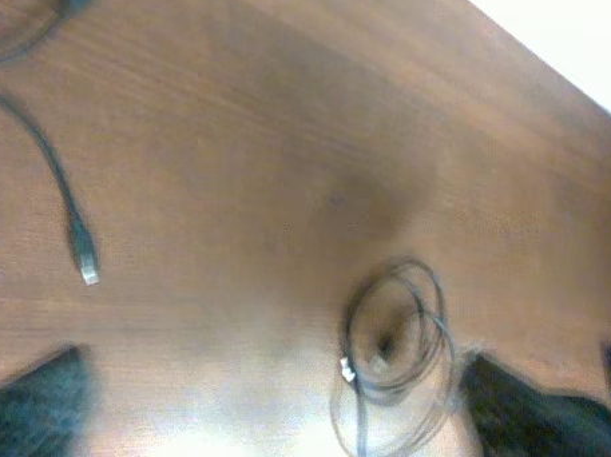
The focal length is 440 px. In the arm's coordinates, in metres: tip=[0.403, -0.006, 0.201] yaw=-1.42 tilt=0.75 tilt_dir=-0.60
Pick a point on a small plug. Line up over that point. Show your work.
Small plug: pixel (79, 235)
Spot straight below the gripper: (100, 285)
Error right in the picture ≈ -0.013 m
Error up in the picture ≈ 0.032 m
Picture right, in the arm's axes = (cos(yaw), sin(yaw)) = (cos(-1.42), sin(-1.42)) = (0.150, -0.989)
Picture up, in the arm's axes = (-sin(yaw), cos(yaw)) = (0.989, 0.150)
Move = error right * picture right + error up * picture up = -0.013 * (0.150, -0.989) + 0.032 * (0.989, 0.150) = (0.030, 0.018) m
Goal = tip + move = (0.403, -0.006) + (0.030, 0.018) = (0.433, 0.012) m
Distance to move = sqrt(0.030^2 + 0.018^2) = 0.035 m
Lined up before moving (within 0.02 m)? 0.035 >= 0.02, so no
